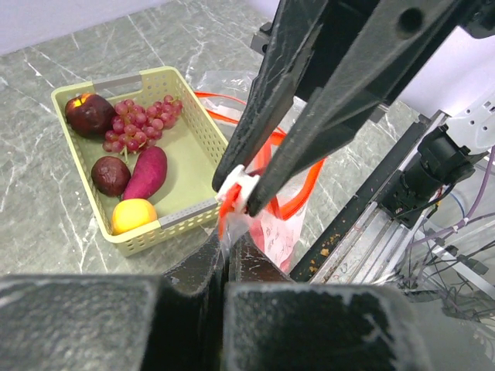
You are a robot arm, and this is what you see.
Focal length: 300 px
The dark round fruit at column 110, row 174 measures 0.056 m across.
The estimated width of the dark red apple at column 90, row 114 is 0.068 m.
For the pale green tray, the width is 0.212 m.
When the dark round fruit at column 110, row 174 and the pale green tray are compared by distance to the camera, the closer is the dark round fruit.
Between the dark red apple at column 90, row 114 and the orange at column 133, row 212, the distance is 0.181 m.
